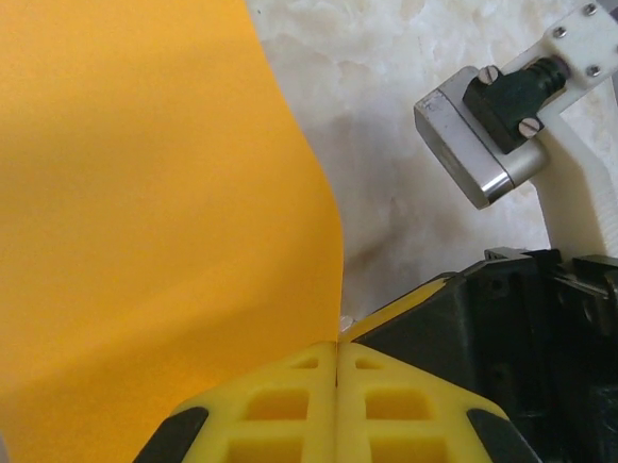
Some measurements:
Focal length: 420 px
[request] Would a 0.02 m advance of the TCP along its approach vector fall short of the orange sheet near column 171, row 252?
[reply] Yes
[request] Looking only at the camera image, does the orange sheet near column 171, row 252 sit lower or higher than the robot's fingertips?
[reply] Higher
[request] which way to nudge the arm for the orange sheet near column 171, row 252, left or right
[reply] left
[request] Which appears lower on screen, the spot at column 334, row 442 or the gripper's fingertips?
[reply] The spot at column 334, row 442
